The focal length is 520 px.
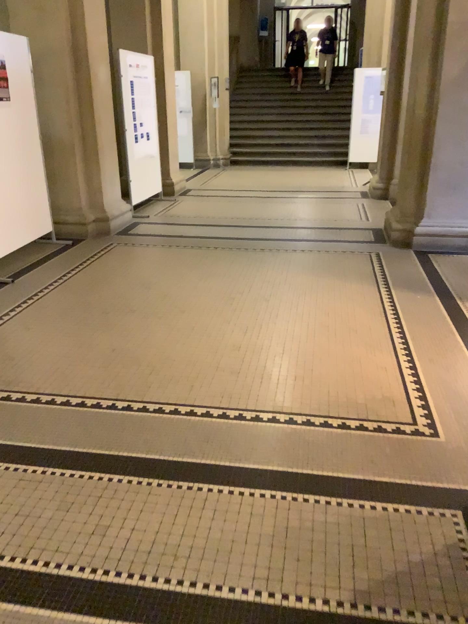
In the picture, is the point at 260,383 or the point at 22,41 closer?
the point at 260,383

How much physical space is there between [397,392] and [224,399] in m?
0.87

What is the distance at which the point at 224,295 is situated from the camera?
3951 millimetres

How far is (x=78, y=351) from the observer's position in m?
3.13

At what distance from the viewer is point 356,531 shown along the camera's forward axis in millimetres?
1789

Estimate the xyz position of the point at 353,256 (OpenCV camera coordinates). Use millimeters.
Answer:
(1112, -454, 4812)

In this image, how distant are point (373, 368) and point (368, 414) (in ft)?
1.54

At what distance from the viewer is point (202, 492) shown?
197 centimetres

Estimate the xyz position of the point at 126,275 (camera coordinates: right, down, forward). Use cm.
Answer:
(-90, -25, 442)

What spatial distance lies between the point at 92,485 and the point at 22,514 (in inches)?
10.4

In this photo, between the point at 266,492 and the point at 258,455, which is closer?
the point at 266,492

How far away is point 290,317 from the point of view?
3537 millimetres

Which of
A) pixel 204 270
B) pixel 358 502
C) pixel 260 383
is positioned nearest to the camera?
pixel 358 502

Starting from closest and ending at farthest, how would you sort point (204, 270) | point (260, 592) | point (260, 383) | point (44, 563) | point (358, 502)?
point (260, 592), point (44, 563), point (358, 502), point (260, 383), point (204, 270)

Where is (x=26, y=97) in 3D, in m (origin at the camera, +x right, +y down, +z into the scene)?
(-1.88, -1.89, 4.74)

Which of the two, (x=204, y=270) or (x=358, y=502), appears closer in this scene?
(x=358, y=502)

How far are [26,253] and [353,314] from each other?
3.12 metres

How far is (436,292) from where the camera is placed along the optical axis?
3932mm

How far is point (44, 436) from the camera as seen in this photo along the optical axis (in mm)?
2322

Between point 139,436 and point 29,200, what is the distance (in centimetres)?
336

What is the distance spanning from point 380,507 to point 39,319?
2.61 metres

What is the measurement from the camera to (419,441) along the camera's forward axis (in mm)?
2252

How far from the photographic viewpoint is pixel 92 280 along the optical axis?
14.2ft
